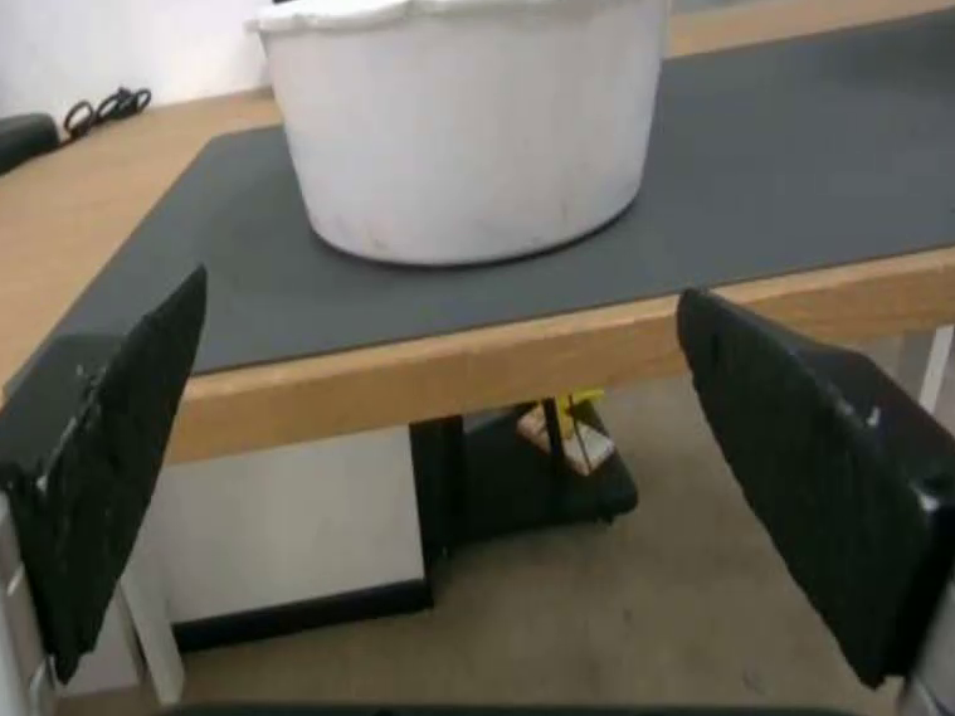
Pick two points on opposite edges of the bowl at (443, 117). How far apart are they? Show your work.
True size ≈ 18.1 cm
Edges: (287, 141), (656, 86)
Apparent size = √((656 - 287)² + (141 - 86)²) = 373 px
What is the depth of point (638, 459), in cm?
143.0
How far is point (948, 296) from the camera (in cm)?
25.6
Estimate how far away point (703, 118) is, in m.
0.433
